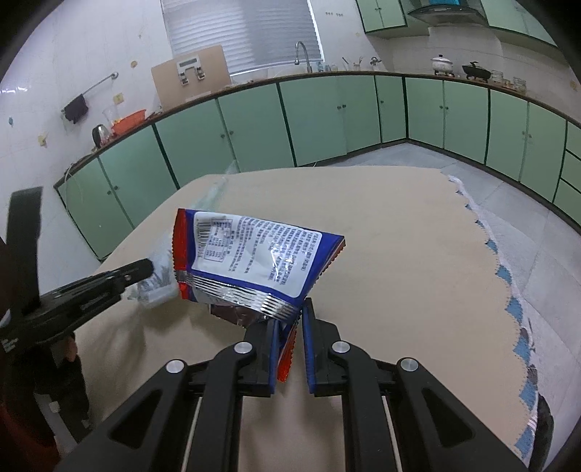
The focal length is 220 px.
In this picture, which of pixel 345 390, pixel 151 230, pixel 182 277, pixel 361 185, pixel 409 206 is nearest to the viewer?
pixel 345 390

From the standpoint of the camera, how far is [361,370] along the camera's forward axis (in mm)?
67

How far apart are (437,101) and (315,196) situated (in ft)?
6.887

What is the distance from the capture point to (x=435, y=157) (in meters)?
1.600

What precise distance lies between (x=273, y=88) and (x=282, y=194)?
1.383m

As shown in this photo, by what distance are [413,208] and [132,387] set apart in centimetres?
33.7

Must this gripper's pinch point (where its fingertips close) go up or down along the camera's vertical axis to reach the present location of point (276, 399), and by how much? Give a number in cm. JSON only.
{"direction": "down", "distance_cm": 5.7}

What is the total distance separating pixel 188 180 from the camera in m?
1.373

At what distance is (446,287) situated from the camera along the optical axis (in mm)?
144

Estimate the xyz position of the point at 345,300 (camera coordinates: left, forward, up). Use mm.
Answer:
(-41, 162, -40)

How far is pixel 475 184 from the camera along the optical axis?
45.97 inches

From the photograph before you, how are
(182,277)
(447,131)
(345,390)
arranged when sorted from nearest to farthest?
1. (345,390)
2. (182,277)
3. (447,131)

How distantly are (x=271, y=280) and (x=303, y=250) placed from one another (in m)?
0.024

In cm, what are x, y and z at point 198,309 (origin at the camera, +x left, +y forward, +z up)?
(8.3, 18.1, -5.5)

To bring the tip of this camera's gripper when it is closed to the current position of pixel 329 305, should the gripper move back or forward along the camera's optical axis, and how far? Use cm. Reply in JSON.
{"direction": "forward", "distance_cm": 3.3}

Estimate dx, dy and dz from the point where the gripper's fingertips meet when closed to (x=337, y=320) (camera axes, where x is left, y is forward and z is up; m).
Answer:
(-0.032, 0.022, -0.015)

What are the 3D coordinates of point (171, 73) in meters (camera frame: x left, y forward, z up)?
(0.851, 1.044, 1.234)

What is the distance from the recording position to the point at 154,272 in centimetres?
19.5

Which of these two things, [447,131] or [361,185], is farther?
[447,131]

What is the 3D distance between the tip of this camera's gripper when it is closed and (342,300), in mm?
51

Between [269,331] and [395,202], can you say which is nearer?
[269,331]

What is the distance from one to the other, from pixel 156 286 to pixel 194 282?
0.280 feet

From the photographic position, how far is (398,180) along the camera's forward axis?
286mm

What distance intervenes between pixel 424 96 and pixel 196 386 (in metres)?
2.406

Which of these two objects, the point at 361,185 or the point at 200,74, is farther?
the point at 200,74

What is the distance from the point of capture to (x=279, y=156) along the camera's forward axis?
1.560m

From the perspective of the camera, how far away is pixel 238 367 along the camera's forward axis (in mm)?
72
